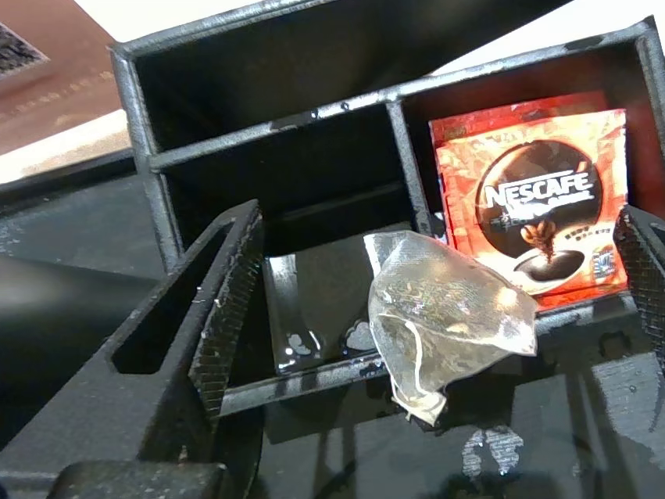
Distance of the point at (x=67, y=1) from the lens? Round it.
Approx. 20 centimeters
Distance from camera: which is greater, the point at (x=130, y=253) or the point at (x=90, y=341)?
The point at (x=130, y=253)
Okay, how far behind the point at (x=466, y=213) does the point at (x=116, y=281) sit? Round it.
Approx. 3 centimeters
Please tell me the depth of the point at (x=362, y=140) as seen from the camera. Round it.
Approx. 17 centimeters
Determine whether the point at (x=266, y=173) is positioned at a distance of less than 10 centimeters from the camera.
Nope
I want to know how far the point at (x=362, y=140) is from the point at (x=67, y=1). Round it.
Approx. 12 centimeters
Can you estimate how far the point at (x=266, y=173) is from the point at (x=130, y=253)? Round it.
Approx. 10 centimeters
